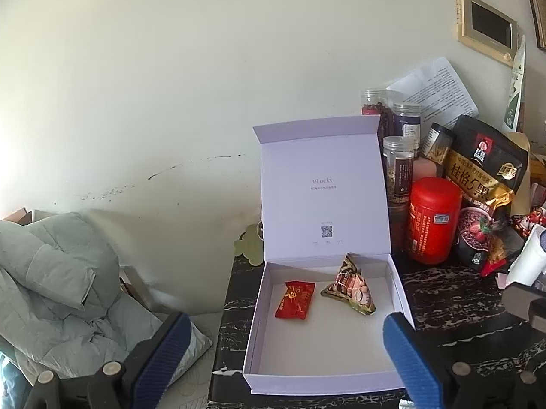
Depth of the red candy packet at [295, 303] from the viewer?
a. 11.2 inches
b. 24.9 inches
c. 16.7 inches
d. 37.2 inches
c. 16.7 inches
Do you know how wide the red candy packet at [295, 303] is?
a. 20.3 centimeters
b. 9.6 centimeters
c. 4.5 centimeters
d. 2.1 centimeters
c. 4.5 centimeters
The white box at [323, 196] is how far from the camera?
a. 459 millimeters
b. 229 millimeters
a. 459 millimeters
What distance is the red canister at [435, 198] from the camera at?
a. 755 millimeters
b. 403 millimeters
b. 403 millimeters
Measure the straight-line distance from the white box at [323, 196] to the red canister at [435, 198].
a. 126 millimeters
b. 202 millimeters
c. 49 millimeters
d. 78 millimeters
b. 202 millimeters
